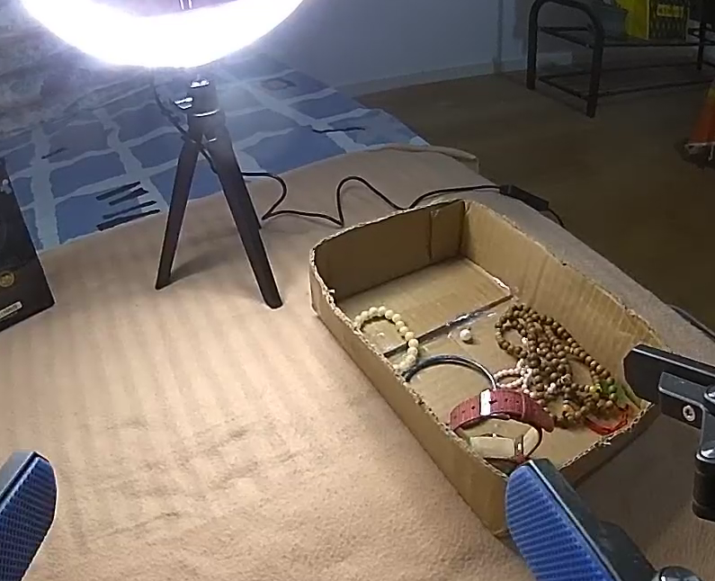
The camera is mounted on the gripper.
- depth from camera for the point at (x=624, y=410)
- Relative to the camera, the point at (x=624, y=410) sits at a depth of 364 mm.
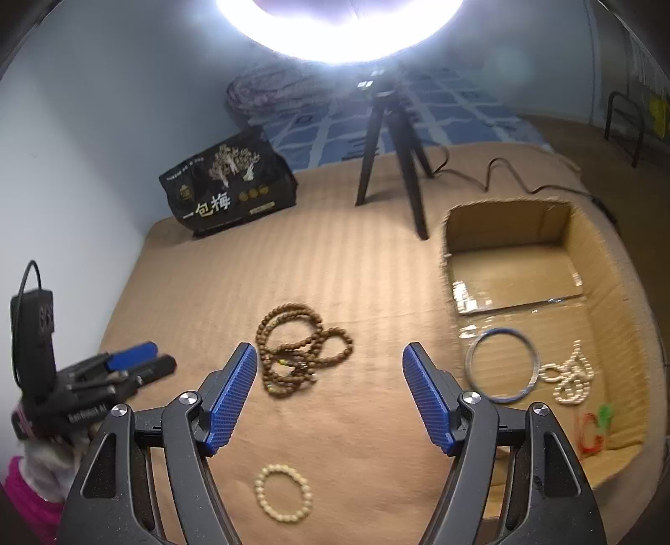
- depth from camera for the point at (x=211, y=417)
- Relative to the camera, the point at (x=211, y=417) sits at a depth of 66 mm.
